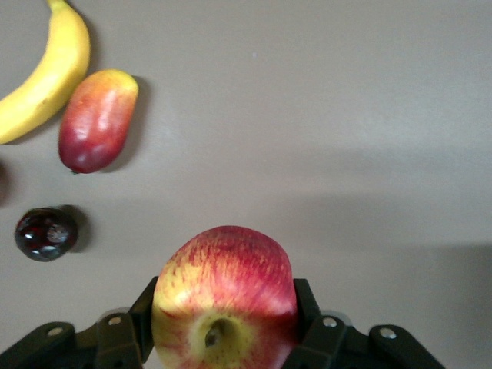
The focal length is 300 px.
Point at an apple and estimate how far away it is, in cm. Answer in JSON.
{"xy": [224, 305], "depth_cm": 11.5}
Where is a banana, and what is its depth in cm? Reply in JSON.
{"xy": [47, 90], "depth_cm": 31.6}
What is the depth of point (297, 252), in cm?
38.2
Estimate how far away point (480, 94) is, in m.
0.359
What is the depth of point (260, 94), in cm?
35.5
